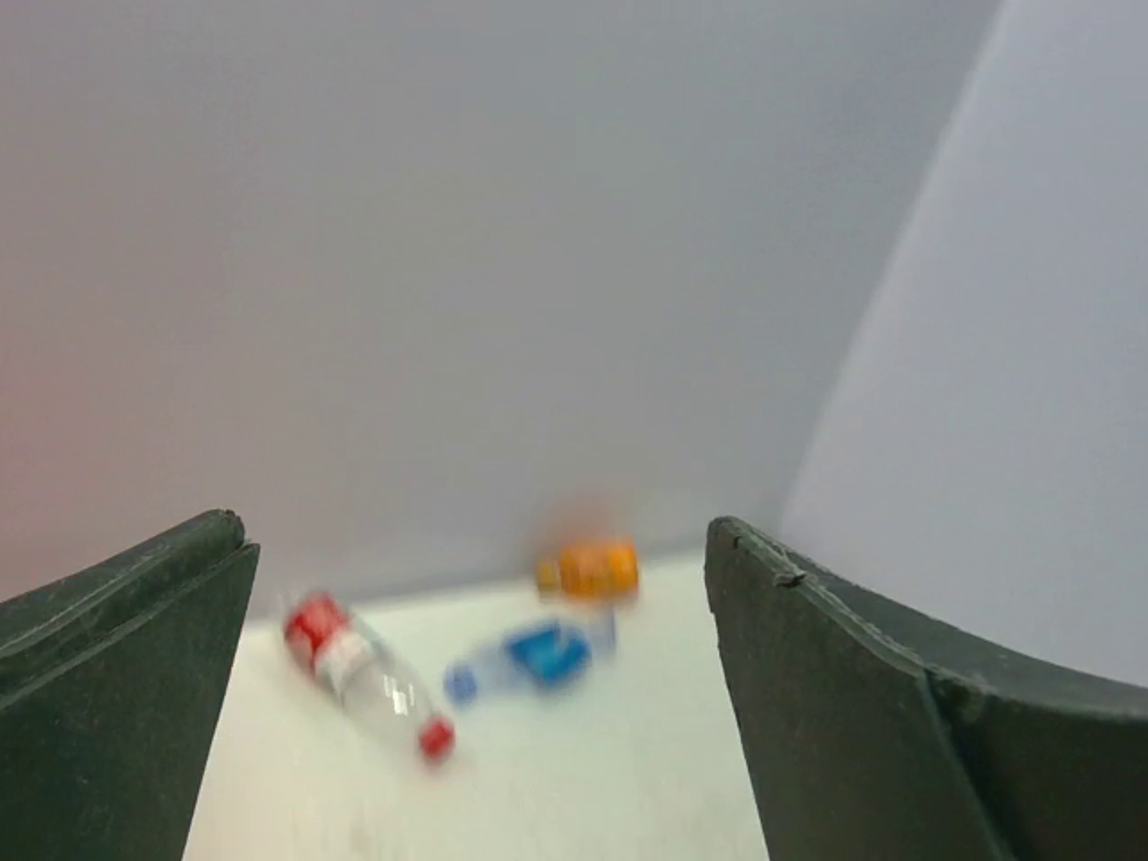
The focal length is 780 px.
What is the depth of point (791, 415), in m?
0.976
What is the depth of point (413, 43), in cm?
56.7
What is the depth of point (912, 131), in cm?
80.3
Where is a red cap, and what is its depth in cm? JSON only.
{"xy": [438, 736], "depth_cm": 67.4}
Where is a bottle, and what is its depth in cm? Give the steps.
Pixel: (368, 680)
Edges: (294, 606), (446, 758)
Size in the image = √((446 − 294)² + (758 − 606)²) = 215 px
Physical size ≈ 20.3 cm
Distance = focal length × physical size / size in the image = 780 × 20.3 / 215 = 73.6 cm
